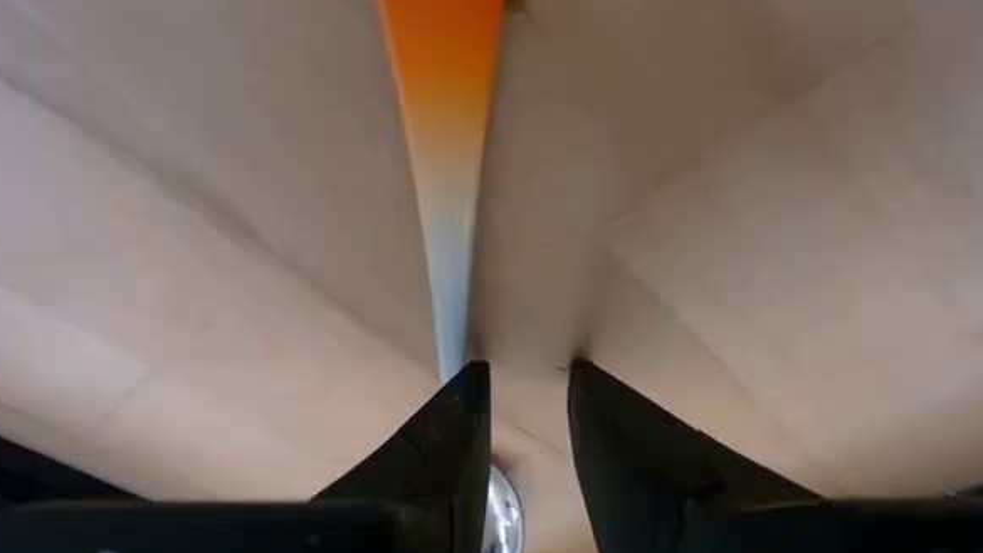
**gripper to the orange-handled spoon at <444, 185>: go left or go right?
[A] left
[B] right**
[A] left

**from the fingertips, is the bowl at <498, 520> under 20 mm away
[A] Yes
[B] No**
[B] No

